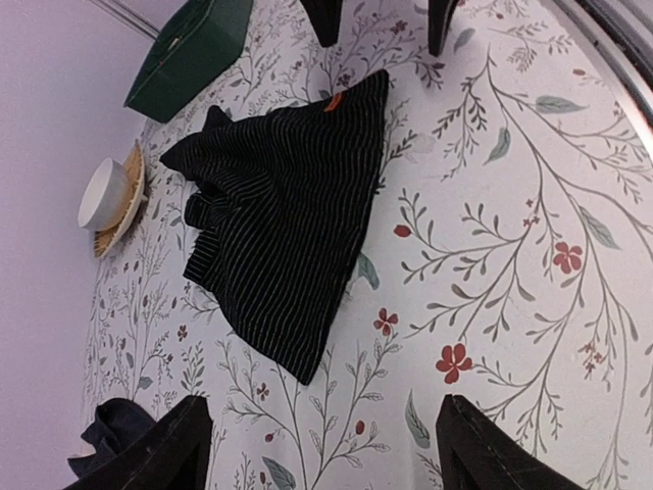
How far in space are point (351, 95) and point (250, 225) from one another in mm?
128

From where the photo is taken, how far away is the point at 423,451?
14.9 centimetres

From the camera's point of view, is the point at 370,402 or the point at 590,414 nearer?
the point at 590,414

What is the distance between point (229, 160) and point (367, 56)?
0.162m

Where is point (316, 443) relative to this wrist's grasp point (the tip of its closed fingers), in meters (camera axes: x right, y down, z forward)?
(-0.005, 0.071, 0.092)

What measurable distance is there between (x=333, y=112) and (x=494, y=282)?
6.76 inches

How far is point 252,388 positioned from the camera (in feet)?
0.755

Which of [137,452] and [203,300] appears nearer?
[137,452]

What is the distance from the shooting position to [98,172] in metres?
0.488

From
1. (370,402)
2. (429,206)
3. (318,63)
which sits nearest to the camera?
(370,402)

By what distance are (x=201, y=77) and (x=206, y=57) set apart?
38 millimetres

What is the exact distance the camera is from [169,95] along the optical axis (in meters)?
0.492

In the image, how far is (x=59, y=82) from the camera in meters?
0.516

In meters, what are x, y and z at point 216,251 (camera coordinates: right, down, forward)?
(-0.092, 0.010, 0.292)

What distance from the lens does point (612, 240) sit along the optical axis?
0.127m

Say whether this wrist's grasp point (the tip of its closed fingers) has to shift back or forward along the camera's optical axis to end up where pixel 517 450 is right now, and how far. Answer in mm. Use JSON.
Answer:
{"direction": "back", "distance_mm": 34}

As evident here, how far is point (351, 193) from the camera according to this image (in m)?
0.226

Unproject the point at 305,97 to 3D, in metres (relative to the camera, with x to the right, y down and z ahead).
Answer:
(-0.017, -0.136, 0.314)

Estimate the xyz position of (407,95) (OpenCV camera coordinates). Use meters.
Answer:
(0.062, -0.106, 0.237)

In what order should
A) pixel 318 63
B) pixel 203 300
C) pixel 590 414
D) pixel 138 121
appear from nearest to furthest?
pixel 590 414 → pixel 203 300 → pixel 318 63 → pixel 138 121

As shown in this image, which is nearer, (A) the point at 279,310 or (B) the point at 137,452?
(B) the point at 137,452

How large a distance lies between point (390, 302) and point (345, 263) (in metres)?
0.036

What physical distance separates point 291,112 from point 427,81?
4.38 inches

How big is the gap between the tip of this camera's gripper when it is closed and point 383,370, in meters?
0.094

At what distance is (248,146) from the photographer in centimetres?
29.4

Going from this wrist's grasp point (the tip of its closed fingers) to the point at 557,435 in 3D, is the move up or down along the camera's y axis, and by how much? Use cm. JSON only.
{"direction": "down", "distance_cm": 3.6}

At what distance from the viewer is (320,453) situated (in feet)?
0.596
